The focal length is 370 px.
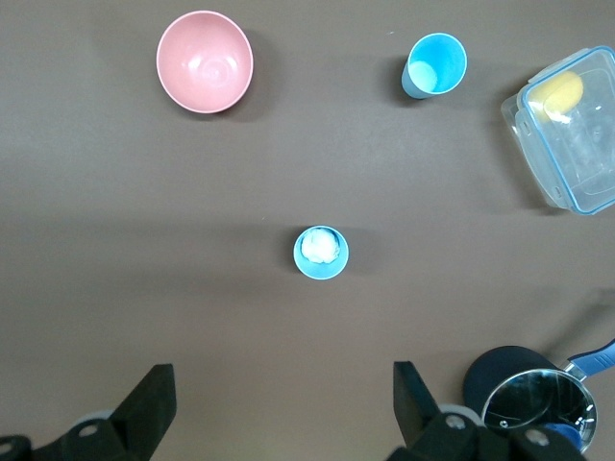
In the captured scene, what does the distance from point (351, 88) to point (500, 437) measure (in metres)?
0.526

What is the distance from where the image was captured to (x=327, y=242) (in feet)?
1.915

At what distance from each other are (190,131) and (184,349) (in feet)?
1.180

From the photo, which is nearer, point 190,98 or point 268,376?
point 190,98

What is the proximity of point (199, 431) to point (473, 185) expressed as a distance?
0.625 meters

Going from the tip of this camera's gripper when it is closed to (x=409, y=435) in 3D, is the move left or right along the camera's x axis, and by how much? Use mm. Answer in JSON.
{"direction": "right", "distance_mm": 44}

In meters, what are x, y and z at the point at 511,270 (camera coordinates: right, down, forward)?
(0.326, 0.062, 0.598)

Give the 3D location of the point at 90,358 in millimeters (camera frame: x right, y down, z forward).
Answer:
(-376, 218, 633)

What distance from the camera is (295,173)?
577 millimetres

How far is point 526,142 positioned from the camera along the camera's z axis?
53.0cm

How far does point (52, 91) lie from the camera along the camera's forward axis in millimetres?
559

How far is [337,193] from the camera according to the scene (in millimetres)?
581

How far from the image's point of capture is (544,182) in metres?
0.538

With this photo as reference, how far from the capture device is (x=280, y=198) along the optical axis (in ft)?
1.914

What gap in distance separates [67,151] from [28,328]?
31.2 cm

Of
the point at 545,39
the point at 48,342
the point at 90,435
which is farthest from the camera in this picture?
the point at 48,342

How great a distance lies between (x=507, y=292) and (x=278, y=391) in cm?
41.9

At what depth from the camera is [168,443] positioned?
25.88 inches

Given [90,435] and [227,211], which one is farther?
[227,211]

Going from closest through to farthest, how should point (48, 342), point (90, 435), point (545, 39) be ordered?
point (90, 435), point (545, 39), point (48, 342)

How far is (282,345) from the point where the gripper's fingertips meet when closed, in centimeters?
48.1

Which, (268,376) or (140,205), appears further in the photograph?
(268,376)

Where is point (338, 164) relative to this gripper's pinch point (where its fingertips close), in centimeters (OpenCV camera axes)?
(5.5, -16.3, 41.0)

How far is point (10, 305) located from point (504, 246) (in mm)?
822

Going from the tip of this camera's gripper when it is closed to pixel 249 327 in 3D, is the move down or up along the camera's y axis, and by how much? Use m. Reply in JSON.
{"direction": "down", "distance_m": 0.101}

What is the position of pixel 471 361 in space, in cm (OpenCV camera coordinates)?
(27.4, 22.0, 62.7)

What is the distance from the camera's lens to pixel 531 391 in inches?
22.62
